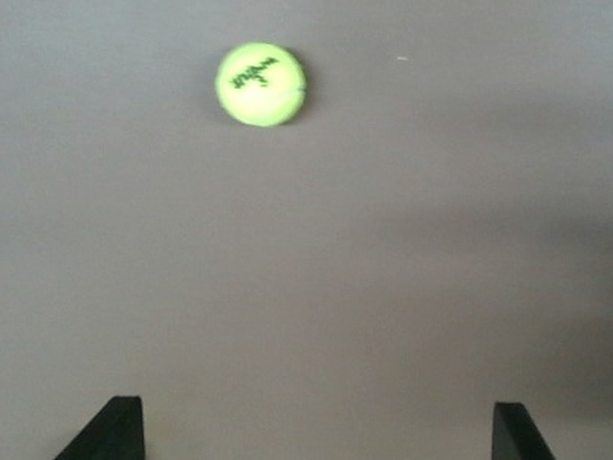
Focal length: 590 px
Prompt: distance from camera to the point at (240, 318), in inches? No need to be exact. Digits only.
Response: 23

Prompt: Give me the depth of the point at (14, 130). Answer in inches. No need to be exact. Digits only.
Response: 22

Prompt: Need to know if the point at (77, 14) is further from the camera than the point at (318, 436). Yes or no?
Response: no

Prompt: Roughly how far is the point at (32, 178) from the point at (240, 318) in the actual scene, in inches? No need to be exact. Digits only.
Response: 9

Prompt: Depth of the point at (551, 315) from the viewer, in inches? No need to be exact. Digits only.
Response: 22

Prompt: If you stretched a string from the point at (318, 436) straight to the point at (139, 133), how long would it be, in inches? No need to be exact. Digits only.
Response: 14

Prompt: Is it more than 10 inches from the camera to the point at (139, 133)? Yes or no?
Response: yes

